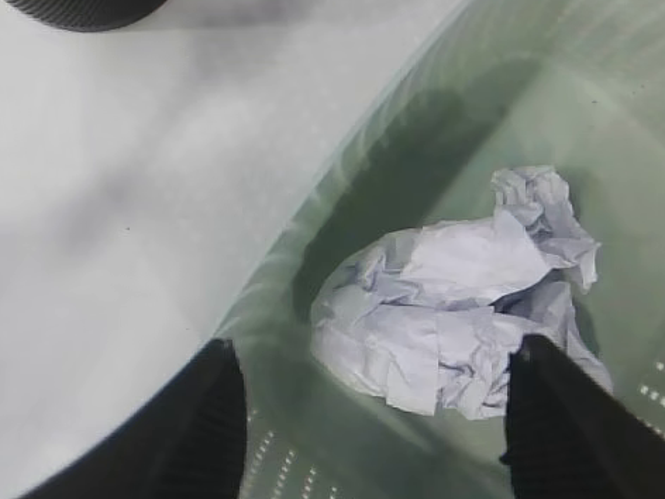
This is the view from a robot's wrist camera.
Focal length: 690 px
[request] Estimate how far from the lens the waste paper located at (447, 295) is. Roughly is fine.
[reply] Close to 22 cm.
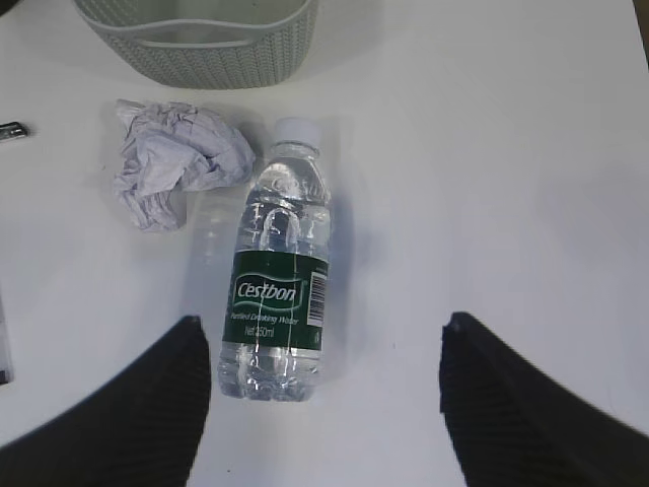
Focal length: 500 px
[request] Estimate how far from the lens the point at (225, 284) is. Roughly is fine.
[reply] Close to 34 cm.
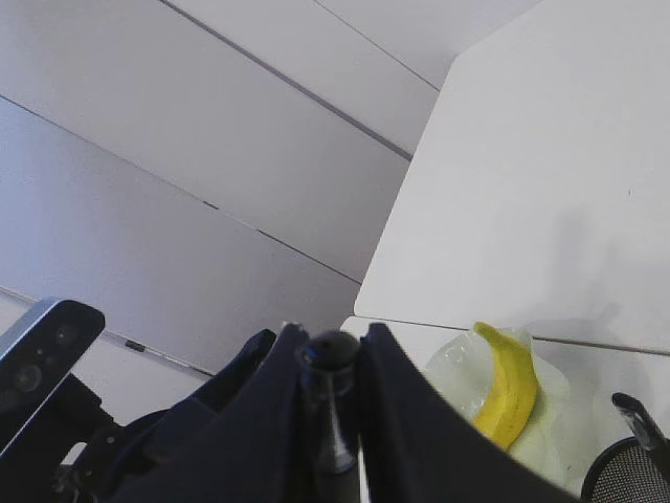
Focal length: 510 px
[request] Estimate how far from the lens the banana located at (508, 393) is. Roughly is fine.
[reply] Close to 49 cm.
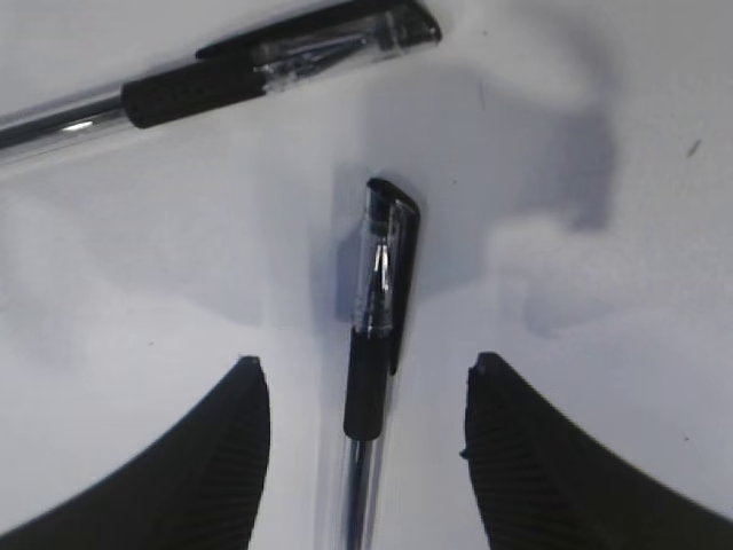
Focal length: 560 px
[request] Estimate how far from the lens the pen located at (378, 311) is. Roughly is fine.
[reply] Close to 14 cm.
